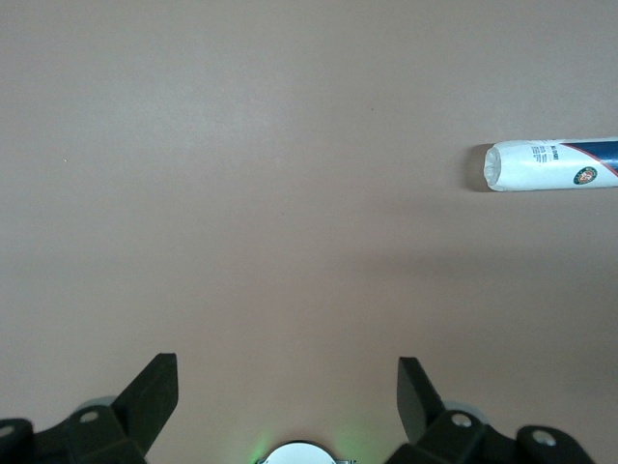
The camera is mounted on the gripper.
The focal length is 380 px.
Prompt: Say how much deeper the surface at <267, 99> sits than the surface at <169, 375>.
Response: My estimate is 438 mm.

Prompt: Say how much deeper the surface at <534, 228> sits than the surface at <575, 147>.
Response: My estimate is 90 mm.

Prompt: Give me the range from the camera to the surface at <309, 193>.
Response: Roughly 612 mm from the viewpoint.

Prompt: How far is the surface at <547, 158> from me, looking through this camera?
Response: It's roughly 522 mm from the lens.

Prompt: Checking: how far is the surface at <376, 50> from my camera right now?
Response: The surface at <376, 50> sits about 562 mm away.

Prompt: Give the 3D distance separating the surface at <534, 228> and the surface at <267, 99>.
Response: It's about 482 mm.

Prompt: The surface at <169, 375> is how far from the surface at <376, 50>?
Response: Just about 556 mm.

Prompt: Can you measure the surface at <547, 158> to the surface at <309, 193>?
Response: ~350 mm

